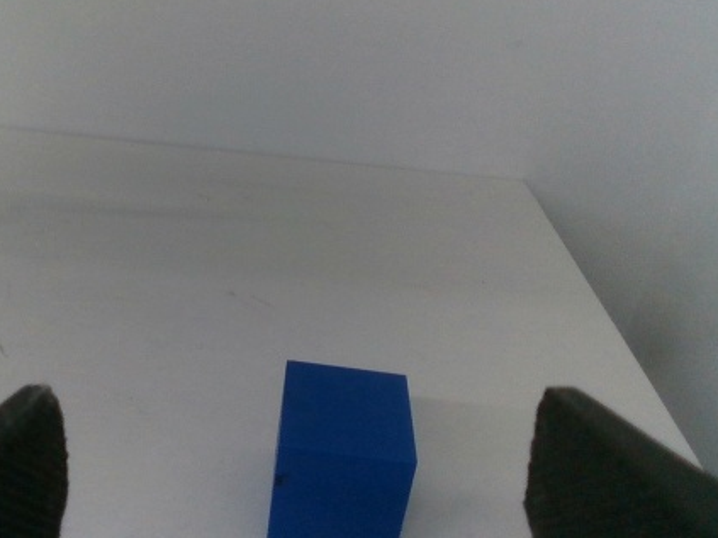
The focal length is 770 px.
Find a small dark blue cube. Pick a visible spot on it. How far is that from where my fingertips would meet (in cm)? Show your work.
Where the fingertips would meet: pixel (297, 443), depth ≈ 11.9 cm
Small dark blue cube: pixel (347, 447), depth ≈ 26.5 cm
Forward = object depth − fingertip depth = 26.5 − 11.9 = 14.6 cm
Right of the fingertips ≈ 2.6 cm
Down from the fingertips ≈ 4.1 cm
Distance = √(forward² + right² + down²) = √(14.6² + 2.6² + 4.1²) = 15.4 cm
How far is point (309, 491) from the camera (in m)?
0.271
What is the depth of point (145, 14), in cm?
60.6
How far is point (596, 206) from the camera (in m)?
0.661
